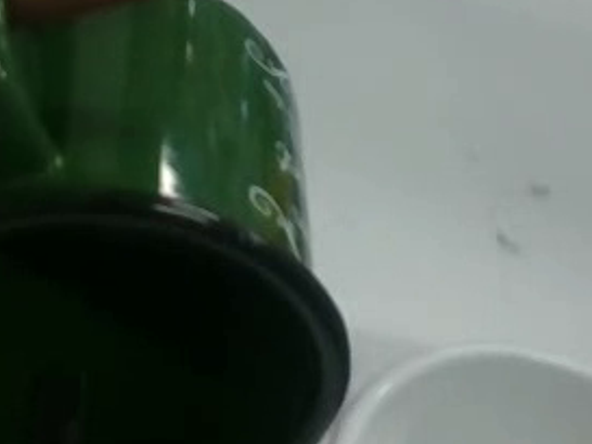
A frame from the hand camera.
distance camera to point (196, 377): 26.7 centimeters
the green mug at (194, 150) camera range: 22.3 centimeters
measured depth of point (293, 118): 26.7 centimeters
